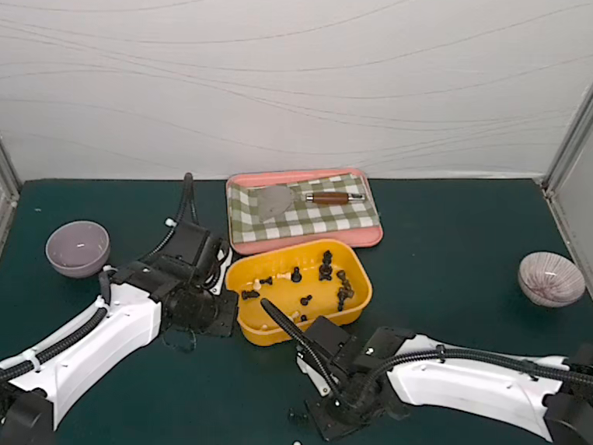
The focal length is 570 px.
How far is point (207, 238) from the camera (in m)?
0.72
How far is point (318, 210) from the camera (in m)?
1.18
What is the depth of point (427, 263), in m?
1.04
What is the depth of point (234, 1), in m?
0.95
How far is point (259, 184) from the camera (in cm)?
122.4
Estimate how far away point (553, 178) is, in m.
1.25
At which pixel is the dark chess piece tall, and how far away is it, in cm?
(345, 290), 105.1 cm
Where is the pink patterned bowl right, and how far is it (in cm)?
(546, 278), 106.0 cm
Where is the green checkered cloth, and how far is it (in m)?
(298, 218), 1.170 m
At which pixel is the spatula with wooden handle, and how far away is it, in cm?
(272, 200), 119.2 cm
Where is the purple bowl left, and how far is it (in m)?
(79, 248), 1.078 m
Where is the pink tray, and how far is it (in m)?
(265, 211), 1.176 m
